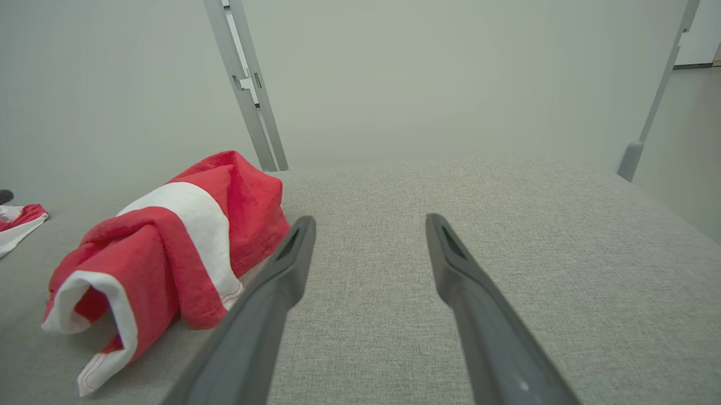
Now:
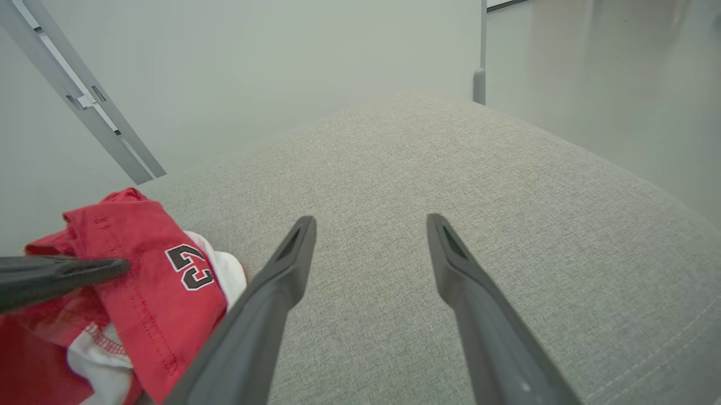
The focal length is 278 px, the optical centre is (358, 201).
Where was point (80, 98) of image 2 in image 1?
[242, 80]
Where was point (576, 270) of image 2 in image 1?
out of view
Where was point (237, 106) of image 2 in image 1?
[366, 119]
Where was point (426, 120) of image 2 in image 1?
[588, 205]
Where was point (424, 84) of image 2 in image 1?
[565, 143]
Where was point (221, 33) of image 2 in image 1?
[376, 50]
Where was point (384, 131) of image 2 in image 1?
[532, 202]
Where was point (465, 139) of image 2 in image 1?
[642, 250]
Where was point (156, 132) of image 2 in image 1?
[290, 124]
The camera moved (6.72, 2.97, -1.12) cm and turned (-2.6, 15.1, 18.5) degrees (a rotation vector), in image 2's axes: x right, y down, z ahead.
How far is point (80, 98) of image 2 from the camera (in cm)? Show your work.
In image 1: (242, 80)
Lens distortion: too large to triangulate
Depth ≈ 57.8 cm
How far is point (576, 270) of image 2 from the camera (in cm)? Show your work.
In image 1: out of view, so can't triangulate
Depth ≈ 17.9 cm
